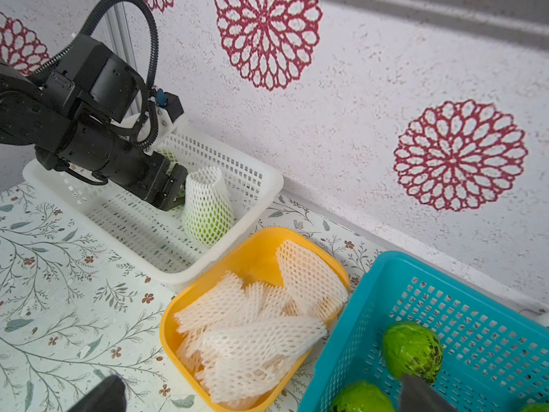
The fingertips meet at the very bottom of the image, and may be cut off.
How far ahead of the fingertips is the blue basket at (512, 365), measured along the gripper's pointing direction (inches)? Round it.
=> The blue basket at (512, 365) is 7 inches ahead.
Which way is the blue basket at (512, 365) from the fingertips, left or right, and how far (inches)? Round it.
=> From here, 12 inches to the right.
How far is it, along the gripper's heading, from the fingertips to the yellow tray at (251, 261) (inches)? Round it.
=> Estimated 13 inches.
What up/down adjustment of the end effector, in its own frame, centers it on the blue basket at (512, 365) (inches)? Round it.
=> Go 8 inches down.
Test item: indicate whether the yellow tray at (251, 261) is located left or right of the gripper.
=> Left, judging by the image.
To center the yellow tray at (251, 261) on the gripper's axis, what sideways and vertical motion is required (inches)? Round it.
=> Shift 1 inch to the left and 6 inches down.
